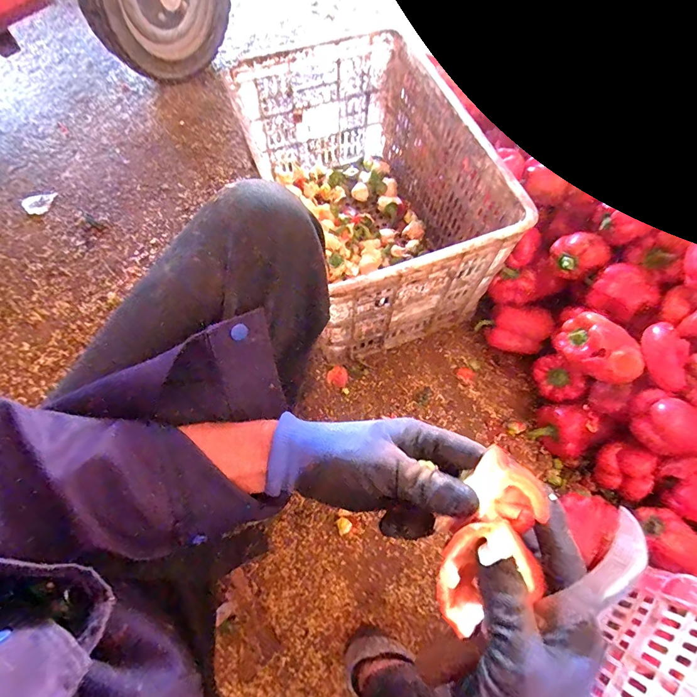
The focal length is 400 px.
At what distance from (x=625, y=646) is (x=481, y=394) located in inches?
16.06

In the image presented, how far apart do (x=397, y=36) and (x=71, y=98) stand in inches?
34.96

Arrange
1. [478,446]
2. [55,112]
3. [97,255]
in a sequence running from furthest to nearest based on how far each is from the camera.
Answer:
[55,112]
[97,255]
[478,446]

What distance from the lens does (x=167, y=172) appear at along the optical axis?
1.004 metres

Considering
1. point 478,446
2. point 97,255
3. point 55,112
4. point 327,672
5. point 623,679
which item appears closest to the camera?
point 478,446

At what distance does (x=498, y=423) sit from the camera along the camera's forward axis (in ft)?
2.501

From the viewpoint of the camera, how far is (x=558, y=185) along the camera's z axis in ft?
2.284

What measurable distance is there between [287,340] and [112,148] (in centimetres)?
97.7

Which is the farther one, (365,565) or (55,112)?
(55,112)

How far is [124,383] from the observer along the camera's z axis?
30.3 cm

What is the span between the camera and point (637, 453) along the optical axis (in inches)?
25.32

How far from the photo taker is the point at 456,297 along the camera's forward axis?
720 mm

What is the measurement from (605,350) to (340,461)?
0.512 metres

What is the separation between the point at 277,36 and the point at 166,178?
586 millimetres

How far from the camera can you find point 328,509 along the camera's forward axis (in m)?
0.693

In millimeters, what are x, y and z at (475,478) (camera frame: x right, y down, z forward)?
(89, 91, 280)

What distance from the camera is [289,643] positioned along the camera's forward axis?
2.045 ft

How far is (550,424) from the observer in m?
0.702

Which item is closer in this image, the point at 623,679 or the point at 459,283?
the point at 623,679

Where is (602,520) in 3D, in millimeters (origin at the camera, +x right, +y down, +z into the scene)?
(395, 268, 622)

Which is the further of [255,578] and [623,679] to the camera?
[255,578]

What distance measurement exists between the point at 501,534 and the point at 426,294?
1.508 ft

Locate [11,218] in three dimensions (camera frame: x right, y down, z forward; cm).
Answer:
(-78.0, -30.0, 92.5)
